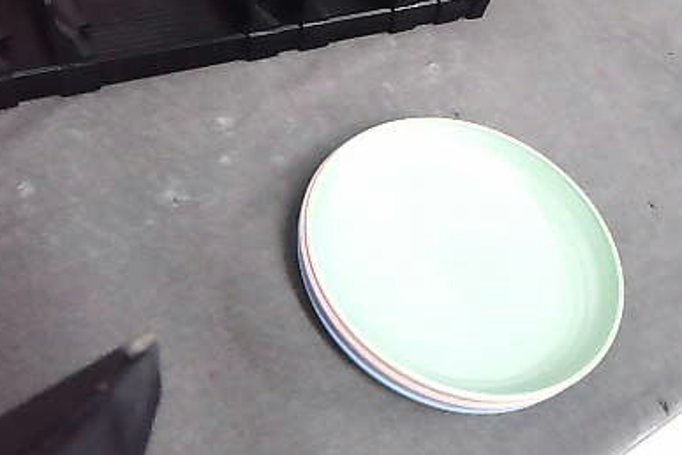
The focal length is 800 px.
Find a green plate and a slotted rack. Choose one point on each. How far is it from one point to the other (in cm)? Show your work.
Green plate: pixel (466, 260), depth: about 52.2 cm
Slotted rack: pixel (27, 20), depth: about 50.6 cm
Difference across the image: about 31.6 cm
Depth difference = 52.2 - 50.6 = 1.6 cm
Total distance = sqrt(difference across the image^2 + depth difference^2) = sqrt(31.6^2 + 1.6^2) = 31.6 cm
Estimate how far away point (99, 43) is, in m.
0.519
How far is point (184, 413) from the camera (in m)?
0.410
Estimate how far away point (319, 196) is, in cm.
49.0
